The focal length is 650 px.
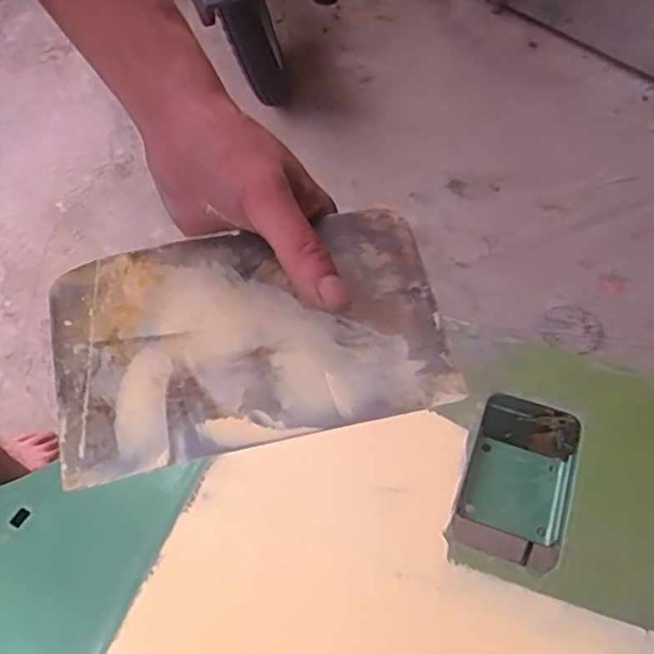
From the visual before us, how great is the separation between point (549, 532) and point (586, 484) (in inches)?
1.97

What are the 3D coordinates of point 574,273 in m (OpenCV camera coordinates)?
(0.408, -0.089, 1.065)

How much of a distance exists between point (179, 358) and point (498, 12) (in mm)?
1520

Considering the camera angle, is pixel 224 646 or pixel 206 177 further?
pixel 224 646

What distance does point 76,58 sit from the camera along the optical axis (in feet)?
4.771

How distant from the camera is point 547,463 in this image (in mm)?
566

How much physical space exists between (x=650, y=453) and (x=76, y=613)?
47.2 cm

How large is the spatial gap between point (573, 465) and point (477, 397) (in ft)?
0.329

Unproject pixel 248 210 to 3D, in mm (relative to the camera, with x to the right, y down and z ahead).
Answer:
(-35, -52, 289)

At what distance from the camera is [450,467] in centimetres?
53.4

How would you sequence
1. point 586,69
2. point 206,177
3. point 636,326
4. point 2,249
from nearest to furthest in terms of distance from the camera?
point 206,177
point 636,326
point 2,249
point 586,69

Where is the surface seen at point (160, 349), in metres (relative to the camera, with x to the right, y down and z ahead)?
(-0.073, 0.010, 0.285)

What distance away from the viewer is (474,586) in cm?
47.9

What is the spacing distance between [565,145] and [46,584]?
3.886 ft

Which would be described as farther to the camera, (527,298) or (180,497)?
(527,298)

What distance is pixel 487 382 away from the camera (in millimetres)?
587

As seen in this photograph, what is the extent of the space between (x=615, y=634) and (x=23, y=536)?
452 millimetres

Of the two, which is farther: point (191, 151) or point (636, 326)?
point (636, 326)

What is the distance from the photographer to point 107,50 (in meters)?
0.320

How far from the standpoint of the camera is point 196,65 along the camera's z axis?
12.04 inches

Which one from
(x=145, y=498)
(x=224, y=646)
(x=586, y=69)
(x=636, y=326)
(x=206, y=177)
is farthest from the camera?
(x=586, y=69)

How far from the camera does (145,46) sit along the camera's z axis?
0.308m

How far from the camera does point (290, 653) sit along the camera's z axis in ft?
1.526
